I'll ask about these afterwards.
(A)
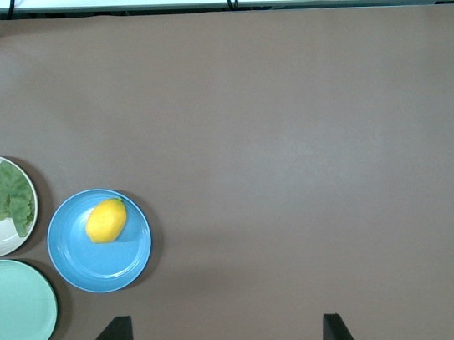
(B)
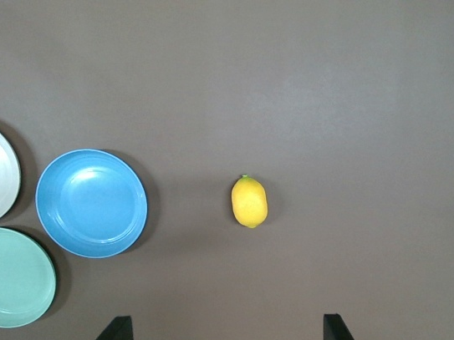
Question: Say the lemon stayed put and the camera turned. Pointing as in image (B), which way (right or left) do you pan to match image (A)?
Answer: right

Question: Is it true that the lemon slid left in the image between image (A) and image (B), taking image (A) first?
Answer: no

